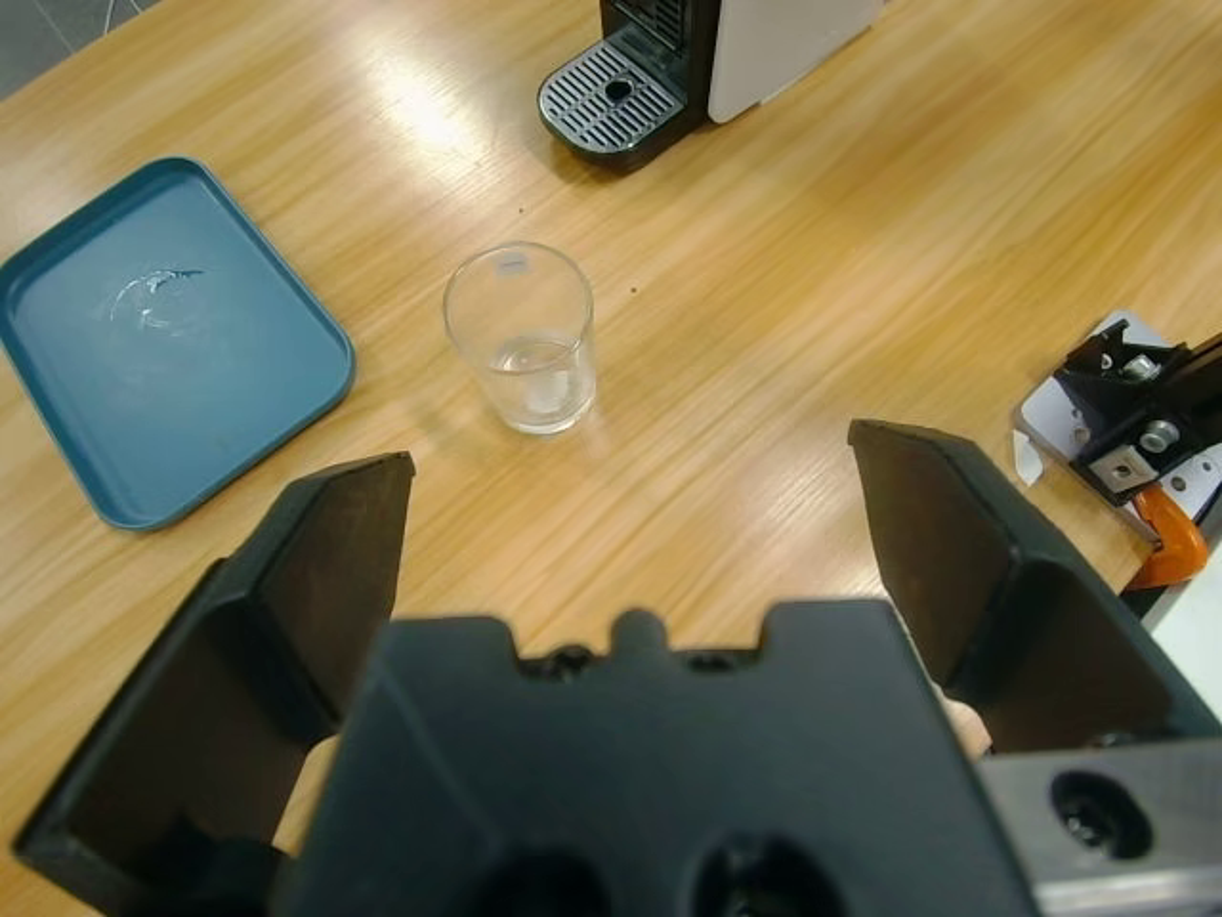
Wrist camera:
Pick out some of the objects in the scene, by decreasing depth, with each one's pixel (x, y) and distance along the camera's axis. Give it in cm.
1. black coffee machine: [659, 69], 37.2 cm
2. blue tray: [165, 346], 35.7 cm
3. orange handle clamp: [1180, 554], 30.3 cm

